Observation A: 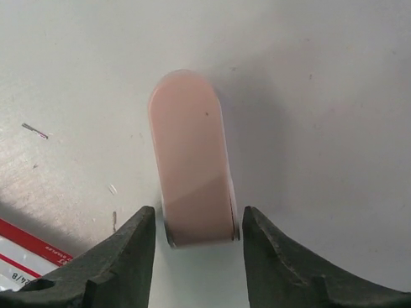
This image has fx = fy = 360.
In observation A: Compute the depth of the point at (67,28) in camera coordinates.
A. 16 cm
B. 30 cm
A.
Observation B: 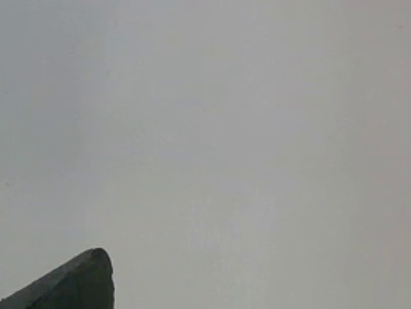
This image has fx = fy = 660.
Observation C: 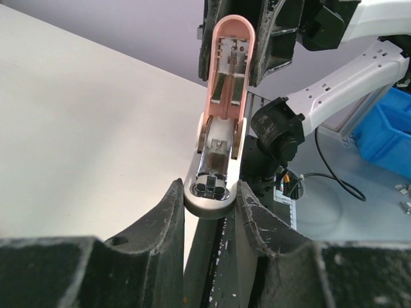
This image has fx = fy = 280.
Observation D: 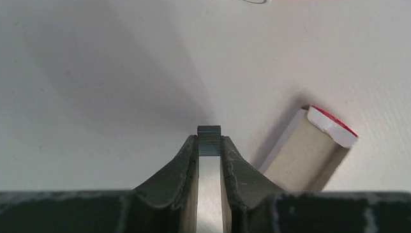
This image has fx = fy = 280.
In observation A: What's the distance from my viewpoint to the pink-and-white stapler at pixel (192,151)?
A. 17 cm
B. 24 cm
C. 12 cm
C.
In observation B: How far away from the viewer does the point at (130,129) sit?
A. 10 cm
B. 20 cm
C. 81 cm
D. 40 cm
D.
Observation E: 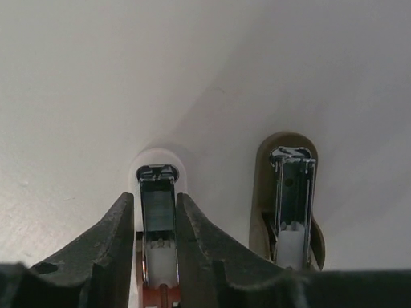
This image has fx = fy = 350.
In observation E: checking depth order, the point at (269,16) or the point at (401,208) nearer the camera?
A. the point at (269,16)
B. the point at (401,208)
A.
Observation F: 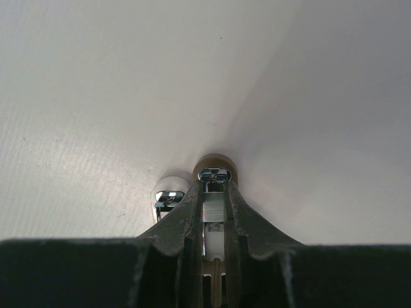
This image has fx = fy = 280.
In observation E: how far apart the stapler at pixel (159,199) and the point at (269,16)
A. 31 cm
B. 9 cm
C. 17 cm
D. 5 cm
B.
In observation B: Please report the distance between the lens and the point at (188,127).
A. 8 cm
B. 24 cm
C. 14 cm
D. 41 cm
D.
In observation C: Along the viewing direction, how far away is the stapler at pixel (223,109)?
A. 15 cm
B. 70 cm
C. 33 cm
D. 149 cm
A.
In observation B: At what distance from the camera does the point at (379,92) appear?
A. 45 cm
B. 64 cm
A.
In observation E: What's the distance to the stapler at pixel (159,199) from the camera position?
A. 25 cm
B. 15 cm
B.
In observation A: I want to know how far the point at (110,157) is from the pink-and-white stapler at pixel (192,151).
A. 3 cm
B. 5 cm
B.
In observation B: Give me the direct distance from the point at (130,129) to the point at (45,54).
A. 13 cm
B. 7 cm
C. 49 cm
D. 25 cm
B.
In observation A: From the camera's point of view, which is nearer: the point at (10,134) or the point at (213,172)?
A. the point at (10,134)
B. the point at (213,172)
B.
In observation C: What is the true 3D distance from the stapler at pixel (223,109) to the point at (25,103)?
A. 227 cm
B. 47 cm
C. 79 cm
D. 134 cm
B.
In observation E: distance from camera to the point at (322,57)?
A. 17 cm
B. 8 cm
A.
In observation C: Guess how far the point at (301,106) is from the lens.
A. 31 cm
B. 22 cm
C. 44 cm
C.
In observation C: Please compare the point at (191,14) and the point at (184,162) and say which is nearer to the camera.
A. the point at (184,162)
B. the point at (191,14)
A.
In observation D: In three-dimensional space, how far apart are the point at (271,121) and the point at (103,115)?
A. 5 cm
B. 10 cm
B.
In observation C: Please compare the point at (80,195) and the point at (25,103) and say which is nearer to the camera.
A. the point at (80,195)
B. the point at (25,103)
A.
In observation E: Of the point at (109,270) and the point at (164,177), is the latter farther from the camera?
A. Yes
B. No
A.
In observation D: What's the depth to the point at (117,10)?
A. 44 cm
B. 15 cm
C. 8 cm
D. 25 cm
B.
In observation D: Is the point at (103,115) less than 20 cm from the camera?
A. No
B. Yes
B.
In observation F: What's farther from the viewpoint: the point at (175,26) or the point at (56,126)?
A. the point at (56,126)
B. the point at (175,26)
A.
